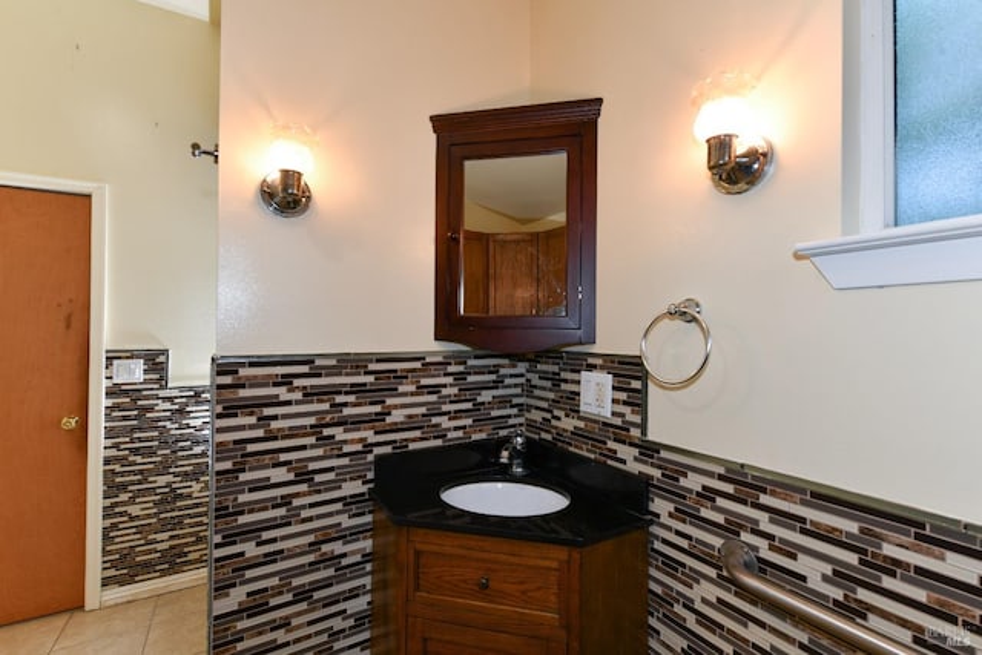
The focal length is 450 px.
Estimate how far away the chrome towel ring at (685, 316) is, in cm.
110.4
